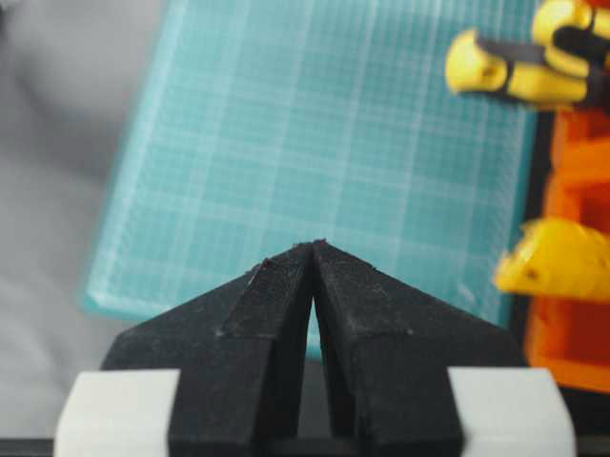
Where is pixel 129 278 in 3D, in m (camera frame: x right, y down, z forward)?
(-0.118, 0.028, 0.424)

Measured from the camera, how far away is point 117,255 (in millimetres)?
426

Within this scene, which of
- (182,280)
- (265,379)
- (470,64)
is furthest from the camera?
(182,280)

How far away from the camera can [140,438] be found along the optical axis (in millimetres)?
67

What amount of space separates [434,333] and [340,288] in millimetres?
27

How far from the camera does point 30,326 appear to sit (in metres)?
0.425

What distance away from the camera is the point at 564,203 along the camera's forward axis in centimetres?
29.1

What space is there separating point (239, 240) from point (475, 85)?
0.696 ft

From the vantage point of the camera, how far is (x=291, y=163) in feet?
1.447

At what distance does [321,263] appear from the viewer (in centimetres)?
13.1

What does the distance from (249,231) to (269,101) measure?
0.317ft

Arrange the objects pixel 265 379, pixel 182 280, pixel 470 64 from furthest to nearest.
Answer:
pixel 182 280 > pixel 470 64 > pixel 265 379

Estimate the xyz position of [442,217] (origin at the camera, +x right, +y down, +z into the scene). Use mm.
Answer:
(100, -14, 438)

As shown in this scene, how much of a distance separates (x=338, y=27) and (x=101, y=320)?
272mm

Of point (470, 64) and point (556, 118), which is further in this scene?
point (556, 118)

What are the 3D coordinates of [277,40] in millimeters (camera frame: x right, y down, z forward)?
(-18, -145, 456)

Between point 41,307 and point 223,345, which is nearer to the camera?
point 223,345

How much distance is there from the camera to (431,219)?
1.435 feet

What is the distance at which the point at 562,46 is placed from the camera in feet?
0.876

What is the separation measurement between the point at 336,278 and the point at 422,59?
14.72 inches

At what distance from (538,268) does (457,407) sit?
0.194 metres

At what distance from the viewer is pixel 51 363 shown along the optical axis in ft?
1.386

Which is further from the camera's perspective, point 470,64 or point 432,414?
point 470,64
